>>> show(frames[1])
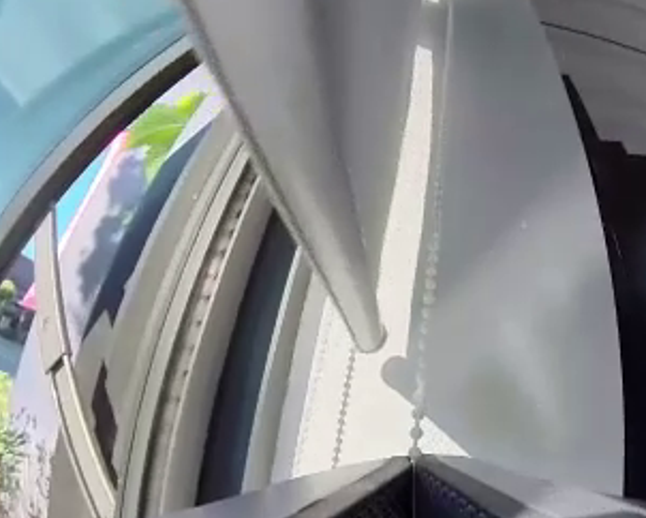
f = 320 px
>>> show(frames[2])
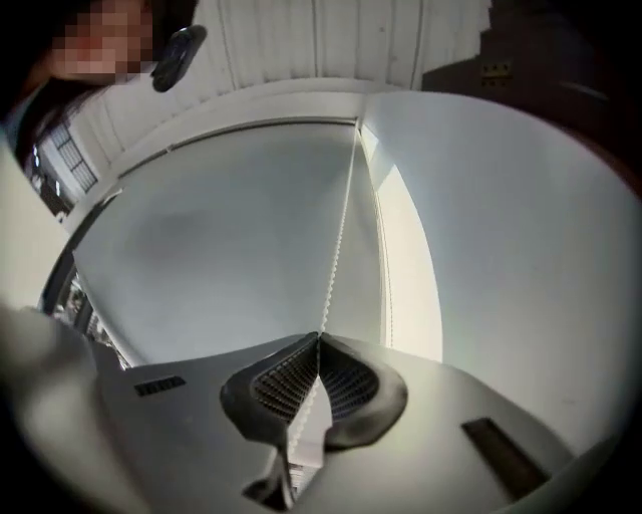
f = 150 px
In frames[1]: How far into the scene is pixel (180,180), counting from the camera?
32.5 cm
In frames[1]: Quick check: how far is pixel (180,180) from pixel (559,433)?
39.3 cm
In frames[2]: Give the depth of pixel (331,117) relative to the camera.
82.3 cm
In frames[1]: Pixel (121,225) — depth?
41.5 cm
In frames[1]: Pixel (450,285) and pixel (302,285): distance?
11.2 cm
